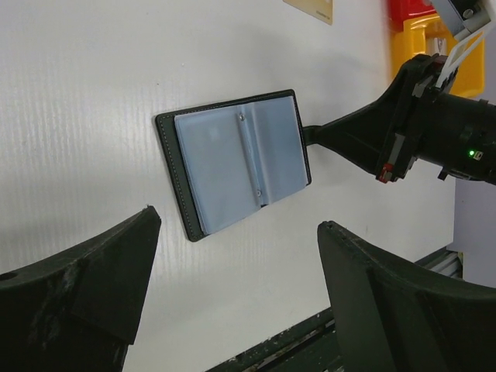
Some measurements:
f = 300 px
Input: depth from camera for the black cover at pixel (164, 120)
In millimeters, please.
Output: 225 millimeters
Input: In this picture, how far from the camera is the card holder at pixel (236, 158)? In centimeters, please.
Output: 26.4 centimeters
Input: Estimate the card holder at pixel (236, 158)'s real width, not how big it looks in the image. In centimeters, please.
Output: 10.1 centimeters
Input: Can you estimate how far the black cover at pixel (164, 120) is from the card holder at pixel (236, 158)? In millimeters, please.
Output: 69 millimeters
